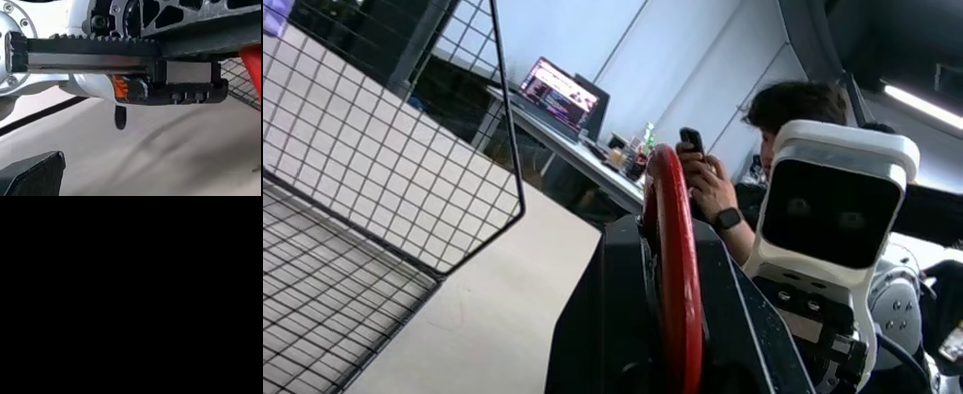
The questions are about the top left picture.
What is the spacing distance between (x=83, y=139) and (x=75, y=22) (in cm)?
16.5

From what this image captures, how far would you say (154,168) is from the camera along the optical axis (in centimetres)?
25.5

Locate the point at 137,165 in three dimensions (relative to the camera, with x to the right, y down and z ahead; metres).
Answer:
(0.006, 0.048, 0.264)

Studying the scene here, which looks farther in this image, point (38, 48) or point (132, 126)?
point (132, 126)

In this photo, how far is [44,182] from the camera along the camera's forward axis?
87 millimetres

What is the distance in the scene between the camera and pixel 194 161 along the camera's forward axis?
0.243 meters

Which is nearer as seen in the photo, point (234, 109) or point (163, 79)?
point (163, 79)

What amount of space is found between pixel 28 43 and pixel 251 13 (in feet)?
0.211

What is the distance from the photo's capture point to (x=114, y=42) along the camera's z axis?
11.9 centimetres

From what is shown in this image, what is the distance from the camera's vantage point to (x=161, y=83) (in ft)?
0.421

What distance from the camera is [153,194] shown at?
236 mm

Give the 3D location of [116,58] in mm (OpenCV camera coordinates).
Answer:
(-4, -12, 119)

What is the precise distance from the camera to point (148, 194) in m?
0.238

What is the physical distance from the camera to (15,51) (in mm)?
110

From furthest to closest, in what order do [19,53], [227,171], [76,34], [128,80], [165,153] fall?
[165,153] > [227,171] > [76,34] > [128,80] > [19,53]

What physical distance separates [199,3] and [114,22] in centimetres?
5.5

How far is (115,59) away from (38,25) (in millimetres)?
109

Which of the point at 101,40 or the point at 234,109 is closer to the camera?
the point at 101,40

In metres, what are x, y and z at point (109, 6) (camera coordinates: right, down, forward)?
(-0.008, -0.037, 0.152)

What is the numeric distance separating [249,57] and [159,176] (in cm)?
17.1

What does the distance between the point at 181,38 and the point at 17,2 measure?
13.6 centimetres

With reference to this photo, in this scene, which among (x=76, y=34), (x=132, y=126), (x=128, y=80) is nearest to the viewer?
(x=128, y=80)

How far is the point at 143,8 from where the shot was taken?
0.414 feet
